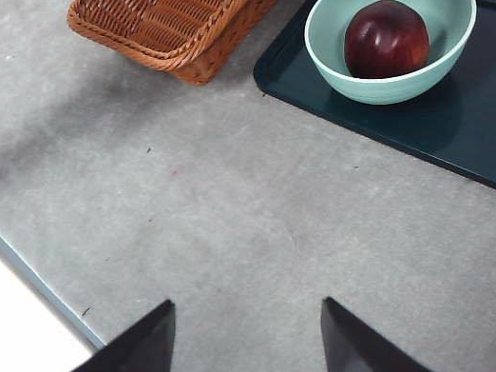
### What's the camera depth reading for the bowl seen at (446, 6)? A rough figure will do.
Approximately 0.33 meters.

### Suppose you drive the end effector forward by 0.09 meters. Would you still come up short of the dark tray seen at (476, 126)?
Yes

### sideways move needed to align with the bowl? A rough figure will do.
Approximately 0.15 meters right.

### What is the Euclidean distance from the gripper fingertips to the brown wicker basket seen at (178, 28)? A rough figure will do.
0.42 meters from the fingertips.

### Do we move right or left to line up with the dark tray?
right

